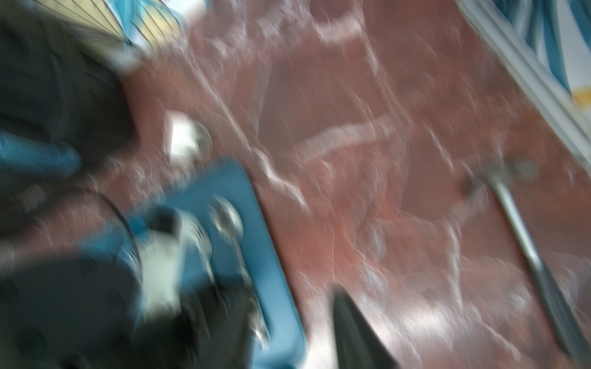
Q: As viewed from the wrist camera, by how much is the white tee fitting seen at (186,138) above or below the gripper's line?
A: 0.4 cm up.
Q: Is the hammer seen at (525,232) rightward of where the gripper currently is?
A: Yes.
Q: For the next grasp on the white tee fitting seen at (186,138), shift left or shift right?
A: Left.
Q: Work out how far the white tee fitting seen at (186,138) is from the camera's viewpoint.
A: 30.6 cm.
